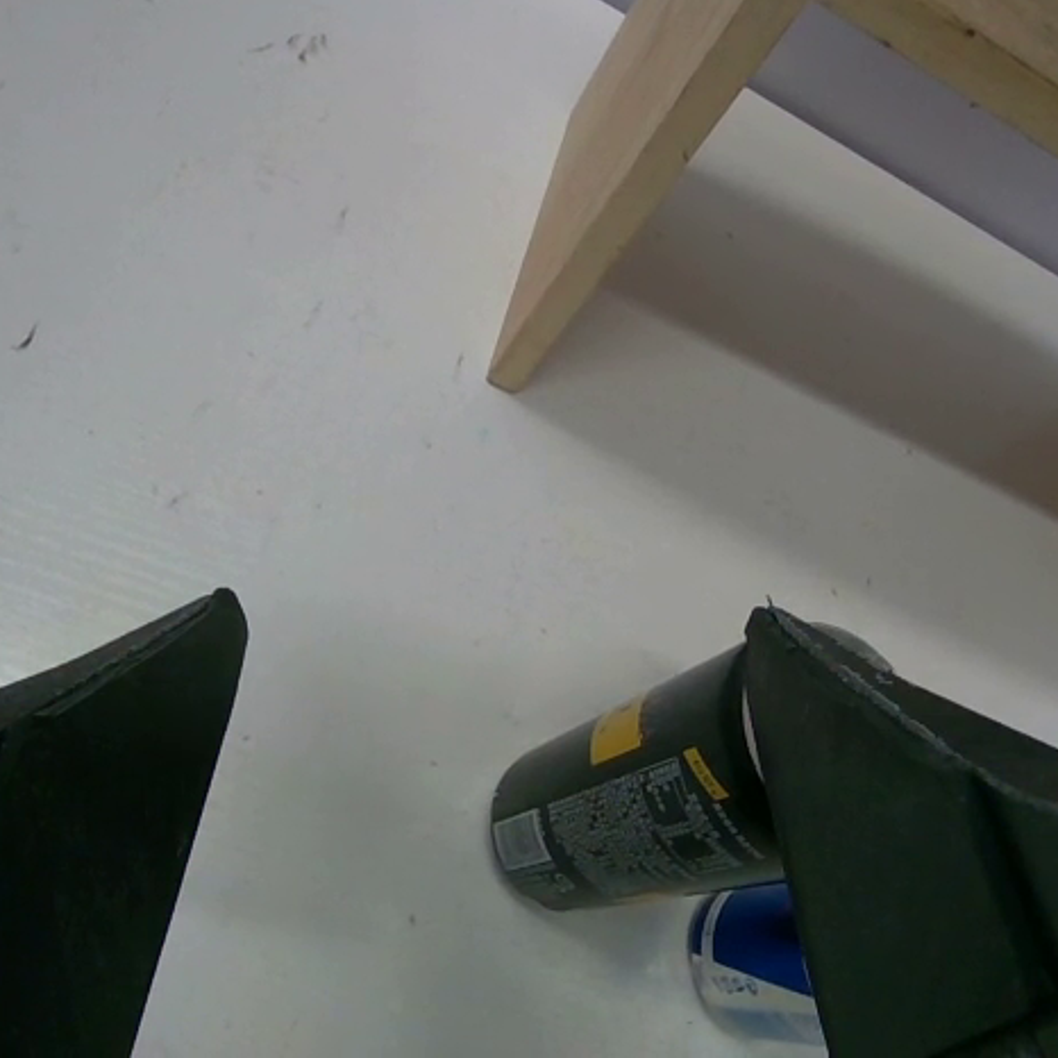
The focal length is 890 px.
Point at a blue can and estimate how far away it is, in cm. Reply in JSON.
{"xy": [748, 966], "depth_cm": 28.6}
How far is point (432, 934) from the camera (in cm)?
28.9
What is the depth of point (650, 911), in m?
0.32
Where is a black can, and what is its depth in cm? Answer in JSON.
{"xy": [636, 807], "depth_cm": 22.5}
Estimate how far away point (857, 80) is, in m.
0.56
